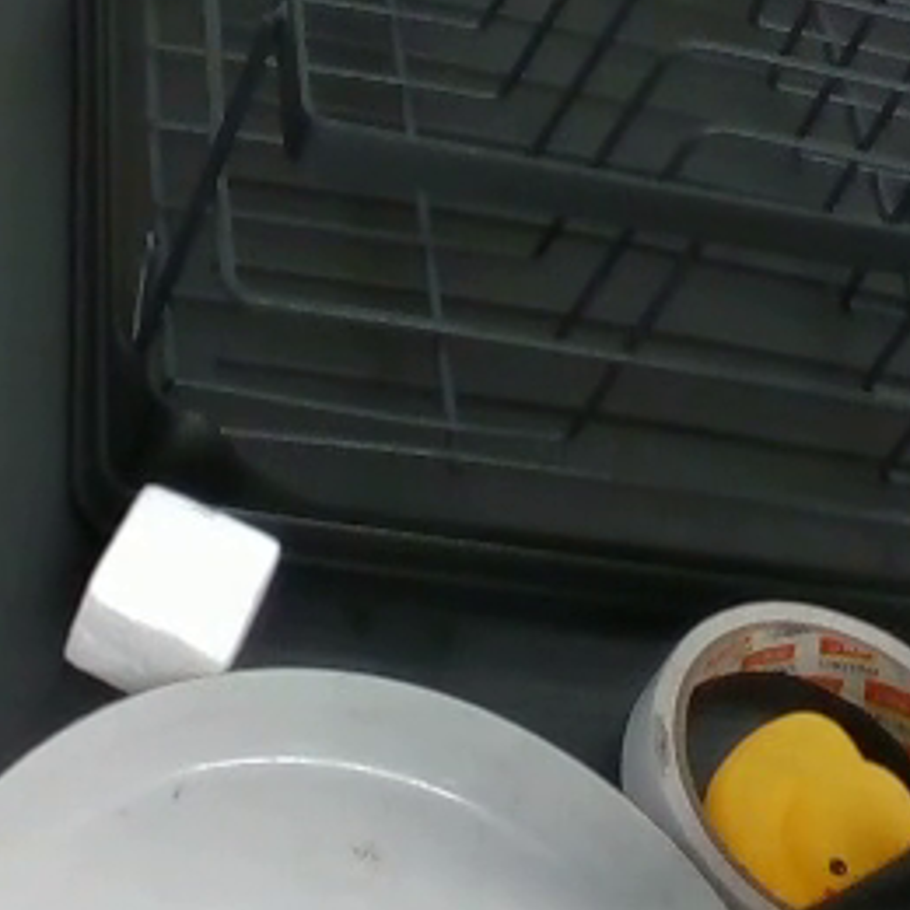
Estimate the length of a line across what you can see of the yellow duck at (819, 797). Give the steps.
Real size ≈ 4.1 cm
Edge pixels: (730, 857), (876, 760)
Size in pixels = √((876 − 730)² + (857 − 760)²) = 175 px
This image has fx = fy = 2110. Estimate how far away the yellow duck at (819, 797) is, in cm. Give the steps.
Distance from the camera = focal length × real size ÷ size in pixels = 2110 × 4.1 ÷ 175 = 49.4 cm
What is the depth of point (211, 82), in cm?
49.8
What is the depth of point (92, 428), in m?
0.500
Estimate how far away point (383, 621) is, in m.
0.499
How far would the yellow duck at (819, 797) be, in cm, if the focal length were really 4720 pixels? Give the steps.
Distance from the camera = focal length × real size ÷ size in pixels = 4720 × 4.1 ÷ 175 = 110.6 cm
